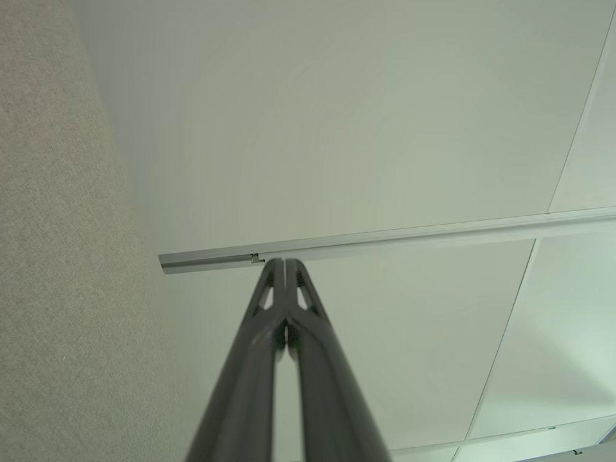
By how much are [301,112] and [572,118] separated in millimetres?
649

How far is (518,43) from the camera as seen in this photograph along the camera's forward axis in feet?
2.200

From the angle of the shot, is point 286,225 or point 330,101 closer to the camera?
point 330,101

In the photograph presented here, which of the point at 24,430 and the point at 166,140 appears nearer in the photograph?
the point at 24,430

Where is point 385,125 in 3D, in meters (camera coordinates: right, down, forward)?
(0.168, -0.231, 0.709)

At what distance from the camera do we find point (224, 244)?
0.786 m

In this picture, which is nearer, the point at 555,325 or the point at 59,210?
the point at 59,210

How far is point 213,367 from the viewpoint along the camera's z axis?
959 millimetres

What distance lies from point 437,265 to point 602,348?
899 mm

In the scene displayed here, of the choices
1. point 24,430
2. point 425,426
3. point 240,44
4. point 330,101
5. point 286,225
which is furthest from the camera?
point 425,426

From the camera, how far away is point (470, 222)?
85.8 centimetres

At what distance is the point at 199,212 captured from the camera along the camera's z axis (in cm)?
73.6

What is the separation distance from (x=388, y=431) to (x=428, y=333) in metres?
0.526

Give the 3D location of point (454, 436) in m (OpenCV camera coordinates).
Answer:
(0.646, 0.907, 1.359)

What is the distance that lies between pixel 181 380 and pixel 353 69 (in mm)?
649

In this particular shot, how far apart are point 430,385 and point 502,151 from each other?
0.864 m

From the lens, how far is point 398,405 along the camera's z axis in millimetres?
1195

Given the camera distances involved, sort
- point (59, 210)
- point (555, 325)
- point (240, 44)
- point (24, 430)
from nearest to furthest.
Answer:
point (24, 430)
point (59, 210)
point (240, 44)
point (555, 325)

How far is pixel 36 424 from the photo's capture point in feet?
0.574

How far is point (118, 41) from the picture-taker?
1.825 ft

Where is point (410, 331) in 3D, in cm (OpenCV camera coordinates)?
(33.0, 32.5, 102.4)

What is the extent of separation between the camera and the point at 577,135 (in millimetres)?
785

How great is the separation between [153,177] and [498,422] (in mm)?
1672
